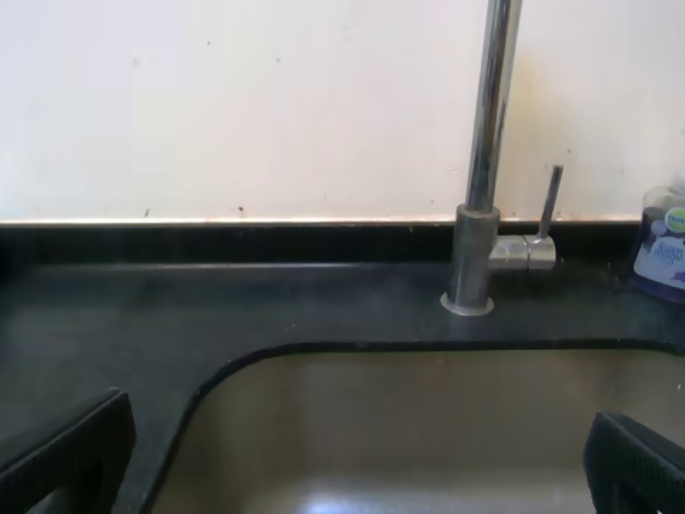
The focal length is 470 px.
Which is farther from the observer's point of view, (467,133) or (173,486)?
(467,133)

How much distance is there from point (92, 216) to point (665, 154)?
0.606m

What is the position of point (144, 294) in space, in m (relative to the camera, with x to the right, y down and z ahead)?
(-0.192, 0.037, 0.462)

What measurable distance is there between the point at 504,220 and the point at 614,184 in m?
0.125

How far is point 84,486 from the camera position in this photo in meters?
0.082

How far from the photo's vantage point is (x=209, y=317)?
1.381 ft

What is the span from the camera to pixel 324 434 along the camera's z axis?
359 millimetres

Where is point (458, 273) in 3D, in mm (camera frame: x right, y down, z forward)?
(103, 15, 410)

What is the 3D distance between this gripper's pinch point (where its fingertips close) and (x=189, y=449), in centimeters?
24.4

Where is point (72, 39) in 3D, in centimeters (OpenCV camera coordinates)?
(-24.4, -19.7, 43.0)

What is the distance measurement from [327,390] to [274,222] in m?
0.200

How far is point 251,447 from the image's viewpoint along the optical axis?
336 mm

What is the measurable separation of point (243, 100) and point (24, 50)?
199 millimetres

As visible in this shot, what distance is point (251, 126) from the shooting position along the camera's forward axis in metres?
0.462

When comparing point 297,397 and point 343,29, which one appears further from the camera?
point 343,29

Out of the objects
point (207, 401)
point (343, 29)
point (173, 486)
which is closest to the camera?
point (173, 486)

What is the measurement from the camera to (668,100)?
0.454 m

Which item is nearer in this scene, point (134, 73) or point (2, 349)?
point (2, 349)

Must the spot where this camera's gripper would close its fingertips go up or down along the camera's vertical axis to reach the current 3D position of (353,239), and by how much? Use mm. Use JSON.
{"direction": "up", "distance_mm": 54}

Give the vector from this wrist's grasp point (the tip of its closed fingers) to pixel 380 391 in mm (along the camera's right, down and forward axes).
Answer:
(26, 70, 267)

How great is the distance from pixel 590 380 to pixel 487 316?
9.6 cm

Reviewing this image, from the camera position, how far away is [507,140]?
47.1cm

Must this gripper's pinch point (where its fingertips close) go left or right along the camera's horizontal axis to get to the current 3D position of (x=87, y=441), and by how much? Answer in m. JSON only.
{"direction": "left", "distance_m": 0.048}

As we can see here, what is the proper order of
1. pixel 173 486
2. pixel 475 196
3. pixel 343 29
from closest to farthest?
pixel 173 486
pixel 475 196
pixel 343 29

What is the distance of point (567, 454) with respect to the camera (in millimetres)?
366

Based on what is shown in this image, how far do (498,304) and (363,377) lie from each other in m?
0.150

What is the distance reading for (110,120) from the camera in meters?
0.460
